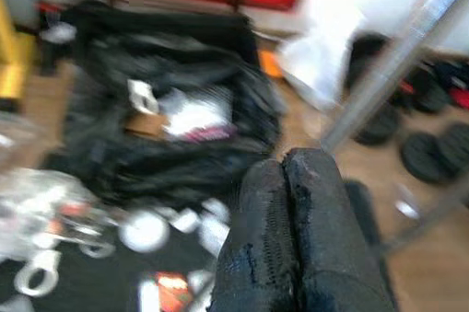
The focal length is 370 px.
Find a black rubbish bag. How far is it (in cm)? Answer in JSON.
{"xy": [170, 52], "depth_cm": 90.8}
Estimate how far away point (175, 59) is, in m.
0.93
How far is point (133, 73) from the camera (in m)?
0.91
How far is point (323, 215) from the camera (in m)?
0.07
